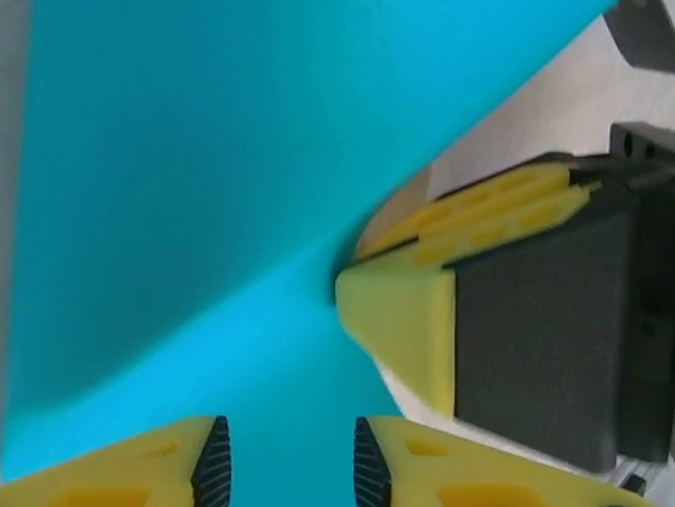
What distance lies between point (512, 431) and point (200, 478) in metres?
0.085

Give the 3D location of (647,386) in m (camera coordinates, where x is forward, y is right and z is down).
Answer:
(0.133, 0.064, 0.027)

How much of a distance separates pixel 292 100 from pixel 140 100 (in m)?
0.035

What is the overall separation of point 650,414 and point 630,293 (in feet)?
0.100

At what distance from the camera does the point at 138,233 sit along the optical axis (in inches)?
4.36

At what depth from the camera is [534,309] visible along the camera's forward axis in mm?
126

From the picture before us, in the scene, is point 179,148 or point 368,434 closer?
point 368,434

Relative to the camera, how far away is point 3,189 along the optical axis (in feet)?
0.300

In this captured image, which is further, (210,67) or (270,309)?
(270,309)

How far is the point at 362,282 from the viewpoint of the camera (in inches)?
5.78

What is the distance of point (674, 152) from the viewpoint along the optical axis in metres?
0.140

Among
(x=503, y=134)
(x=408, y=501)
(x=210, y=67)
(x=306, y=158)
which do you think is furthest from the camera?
(x=503, y=134)

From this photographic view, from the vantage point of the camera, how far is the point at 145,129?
0.105 m

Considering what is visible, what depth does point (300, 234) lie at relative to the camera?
0.464 feet

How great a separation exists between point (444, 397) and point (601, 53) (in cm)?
17.0

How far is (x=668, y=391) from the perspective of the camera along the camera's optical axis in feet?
0.437

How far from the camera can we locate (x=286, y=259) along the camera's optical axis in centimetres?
14.1

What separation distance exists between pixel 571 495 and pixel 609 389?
0.225 ft

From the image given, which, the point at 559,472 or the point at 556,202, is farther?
the point at 556,202

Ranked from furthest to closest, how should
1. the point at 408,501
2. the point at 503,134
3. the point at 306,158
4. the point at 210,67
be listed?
the point at 503,134 > the point at 306,158 > the point at 210,67 > the point at 408,501

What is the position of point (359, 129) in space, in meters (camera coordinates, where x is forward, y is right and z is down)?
(0.141, 0.005, -0.029)

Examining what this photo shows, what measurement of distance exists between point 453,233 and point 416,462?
0.260ft

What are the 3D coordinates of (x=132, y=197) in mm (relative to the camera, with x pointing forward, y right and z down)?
(107, -37, -10)
